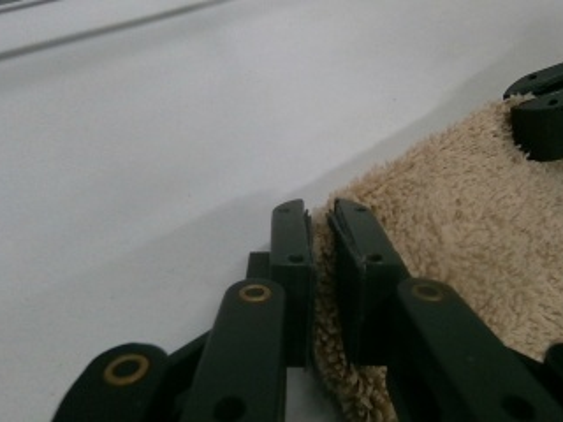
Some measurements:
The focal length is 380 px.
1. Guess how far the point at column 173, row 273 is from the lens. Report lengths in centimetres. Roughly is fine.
About 10 centimetres
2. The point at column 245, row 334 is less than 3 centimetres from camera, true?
No
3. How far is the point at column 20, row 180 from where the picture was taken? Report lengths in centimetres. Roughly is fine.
About 10 centimetres
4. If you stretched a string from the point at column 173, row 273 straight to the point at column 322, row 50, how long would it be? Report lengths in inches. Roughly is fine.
About 4 inches
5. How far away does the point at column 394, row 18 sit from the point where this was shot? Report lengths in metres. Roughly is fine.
About 0.17 metres
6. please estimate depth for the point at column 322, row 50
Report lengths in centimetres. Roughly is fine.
About 15 centimetres
